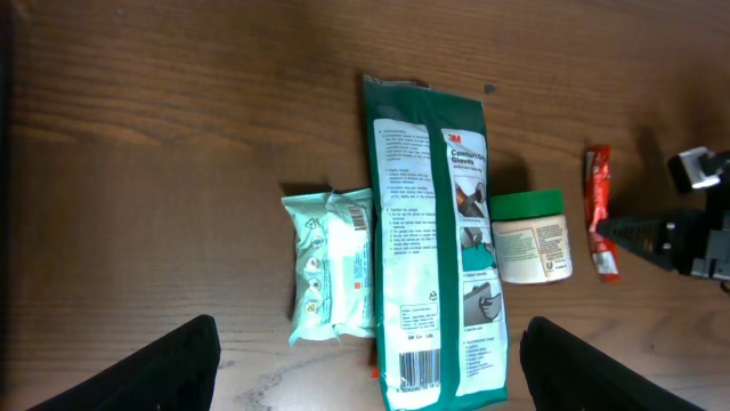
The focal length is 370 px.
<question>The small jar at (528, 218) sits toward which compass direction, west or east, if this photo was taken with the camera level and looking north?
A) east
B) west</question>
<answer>A</answer>
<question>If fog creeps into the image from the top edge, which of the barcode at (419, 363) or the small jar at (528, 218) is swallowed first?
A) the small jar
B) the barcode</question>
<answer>A</answer>
